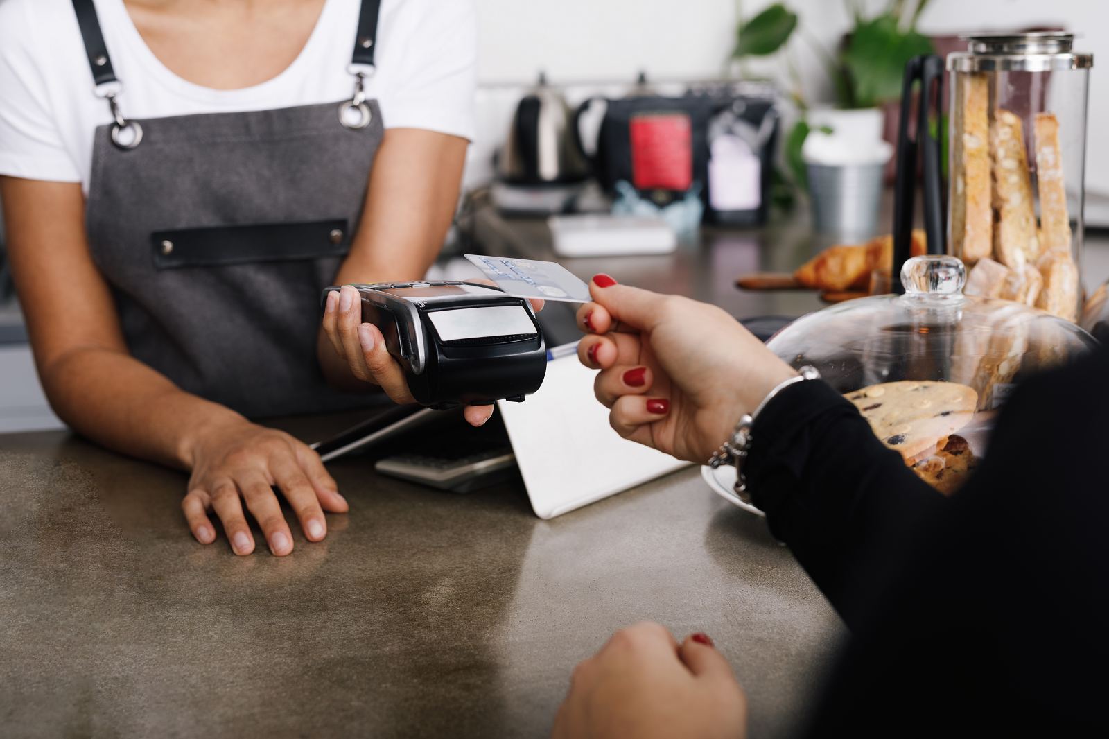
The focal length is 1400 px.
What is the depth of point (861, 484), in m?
0.83
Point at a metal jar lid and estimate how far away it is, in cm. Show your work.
Pixel: (1018, 53)
Opposite edges: (947, 55), (1092, 55)
Size in the image = 1092 - 947 = 145 px
Physical size ≈ 12.6 cm
Depth = focal length * physical size / size in the image = 1400 * 12.6 / 145 = 121.7 cm
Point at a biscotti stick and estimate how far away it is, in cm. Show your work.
Pixel: (972, 170)
Opposite edges: (972, 263), (974, 72)
Size in the image = sqrt((974 - 972)^2 + (263 - 72)^2) = 191 px
Physical size ≈ 17.0 cm
Depth = focal length * physical size / size in the image = 1400 * 17.0 / 191 = 124.6 cm
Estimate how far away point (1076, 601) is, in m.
0.67
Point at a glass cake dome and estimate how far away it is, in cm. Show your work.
Pixel: (931, 362)
Opposite edges: (766, 344), (1097, 344)
Size in the image = 1097 - 766 = 331 px
Physical size ≈ 24.5 cm
Depth = focal length * physical size / size in the image = 1400 * 24.5 / 331 = 103.6 cm
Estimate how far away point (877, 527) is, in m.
0.82
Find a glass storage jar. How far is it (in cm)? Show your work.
Pixel: (1018, 168)
Opposite edges: (1014, 35), (1025, 303)
Size in the image = sqrt((1025 - 1014)^2 + (303 - 35)^2) = 268 px
Physical size ≈ 23.7 cm
Depth = focal length * physical size / size in the image = 1400 * 23.7 / 268 = 123.8 cm
